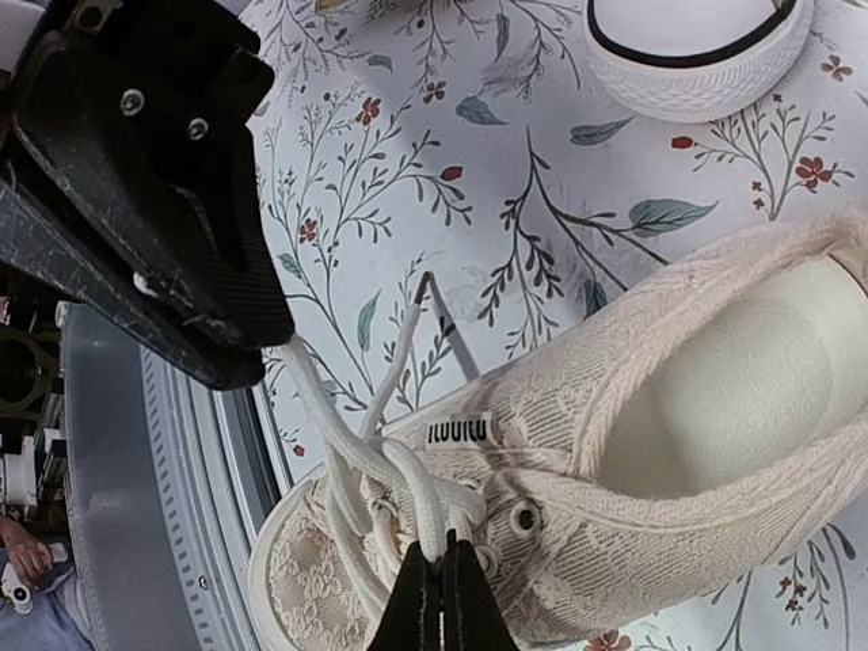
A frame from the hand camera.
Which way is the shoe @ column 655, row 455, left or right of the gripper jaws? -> right
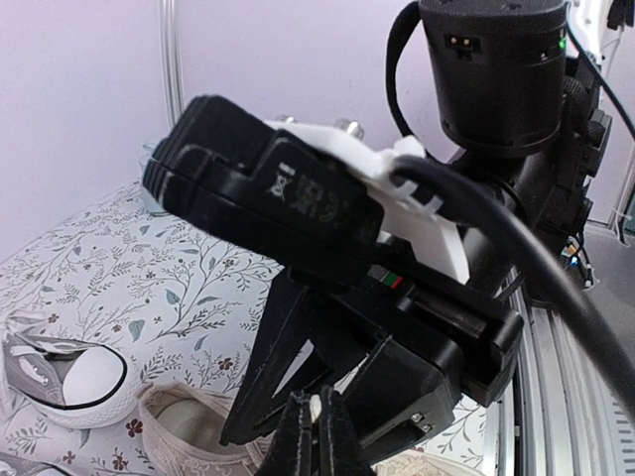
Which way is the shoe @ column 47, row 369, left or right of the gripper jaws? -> left
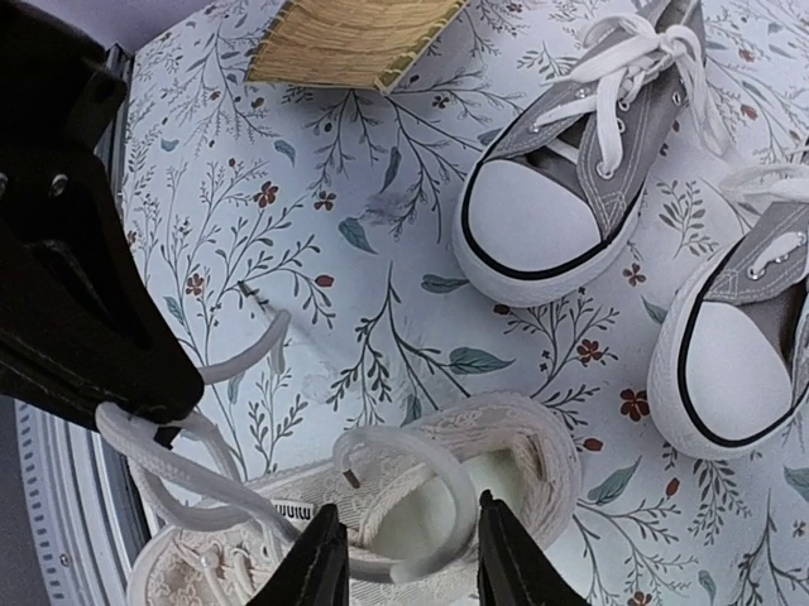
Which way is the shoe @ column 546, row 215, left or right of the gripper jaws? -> right
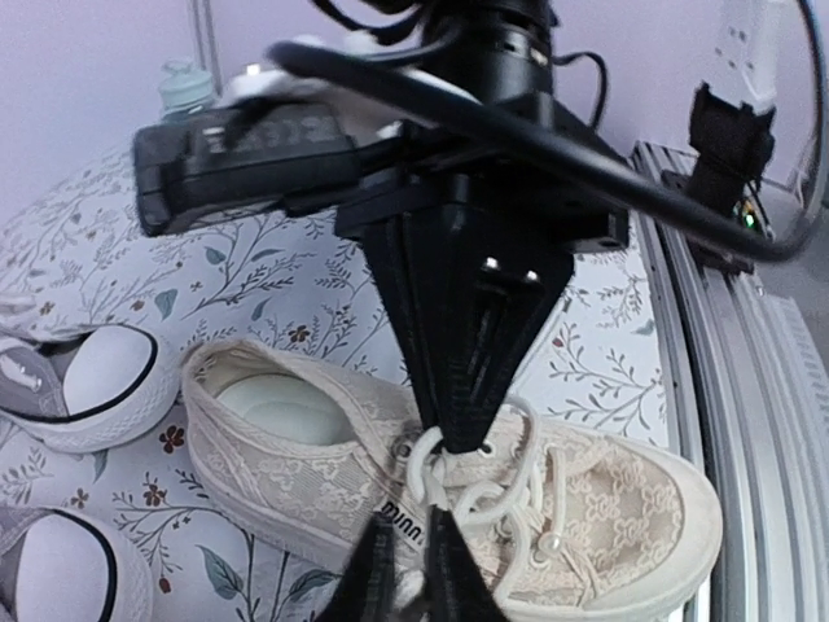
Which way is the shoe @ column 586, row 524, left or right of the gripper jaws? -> right
